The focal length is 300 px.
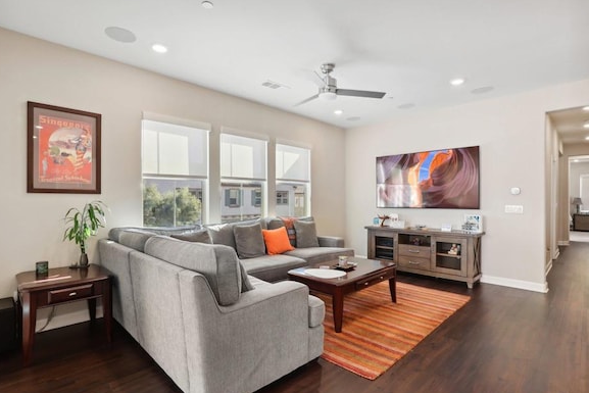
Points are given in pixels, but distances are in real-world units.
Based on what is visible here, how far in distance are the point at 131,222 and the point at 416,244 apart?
14.6 feet

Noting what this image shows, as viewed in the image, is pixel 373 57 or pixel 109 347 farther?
pixel 373 57

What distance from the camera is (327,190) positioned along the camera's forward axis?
6.44m

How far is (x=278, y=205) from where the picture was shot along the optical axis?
18.2ft

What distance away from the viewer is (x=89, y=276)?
276cm

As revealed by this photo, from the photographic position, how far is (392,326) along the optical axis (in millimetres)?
3188

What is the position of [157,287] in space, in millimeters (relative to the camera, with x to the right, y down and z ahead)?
(-970, 643, 2121)

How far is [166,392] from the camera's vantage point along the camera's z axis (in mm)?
2061

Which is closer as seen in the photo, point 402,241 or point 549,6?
point 549,6

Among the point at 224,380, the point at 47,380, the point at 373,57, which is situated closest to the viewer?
the point at 224,380

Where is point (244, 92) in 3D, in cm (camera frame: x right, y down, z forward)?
(-77, -158, 463)

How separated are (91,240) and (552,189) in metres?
7.83

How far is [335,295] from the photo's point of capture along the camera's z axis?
3051 mm

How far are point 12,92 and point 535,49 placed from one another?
5340 mm

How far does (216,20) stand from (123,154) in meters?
1.95

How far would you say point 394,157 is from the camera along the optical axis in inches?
239

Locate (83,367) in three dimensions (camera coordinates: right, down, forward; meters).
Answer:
(-1.69, 1.37, 2.37)

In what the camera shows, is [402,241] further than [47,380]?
Yes

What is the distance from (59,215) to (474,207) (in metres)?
5.78

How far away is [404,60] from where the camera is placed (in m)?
3.58

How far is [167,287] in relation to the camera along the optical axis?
6.50 feet

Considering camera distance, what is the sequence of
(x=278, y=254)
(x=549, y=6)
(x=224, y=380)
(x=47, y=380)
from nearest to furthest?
(x=224, y=380)
(x=47, y=380)
(x=549, y=6)
(x=278, y=254)

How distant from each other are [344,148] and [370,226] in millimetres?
1956
